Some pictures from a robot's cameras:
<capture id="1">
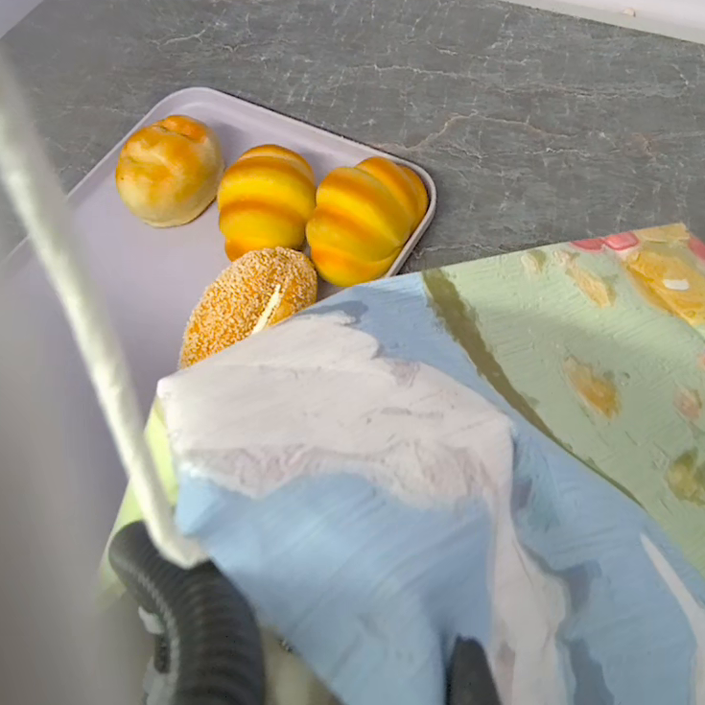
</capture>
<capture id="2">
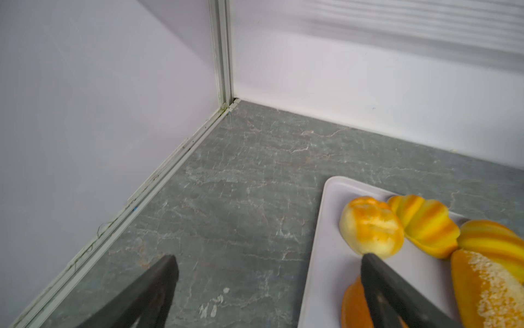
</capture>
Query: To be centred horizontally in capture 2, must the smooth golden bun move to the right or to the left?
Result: Left
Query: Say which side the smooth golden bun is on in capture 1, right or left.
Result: Left
